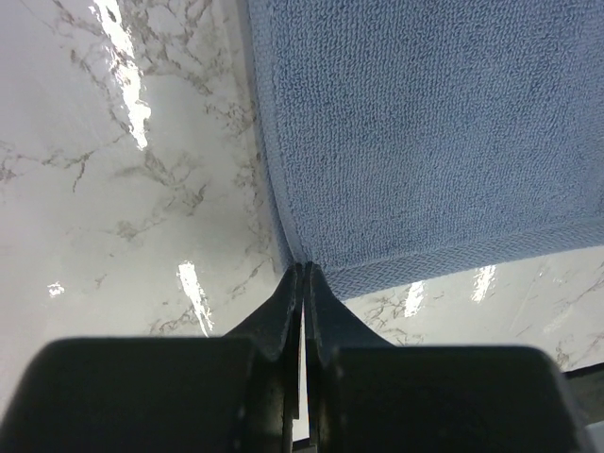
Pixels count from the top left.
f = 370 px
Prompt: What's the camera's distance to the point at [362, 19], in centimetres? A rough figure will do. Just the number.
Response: 11

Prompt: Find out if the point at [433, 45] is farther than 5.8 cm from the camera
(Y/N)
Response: Y.

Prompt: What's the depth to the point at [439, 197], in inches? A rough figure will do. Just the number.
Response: 6

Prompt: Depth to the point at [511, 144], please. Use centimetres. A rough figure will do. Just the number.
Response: 14

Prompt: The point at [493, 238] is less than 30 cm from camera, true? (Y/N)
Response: Y.

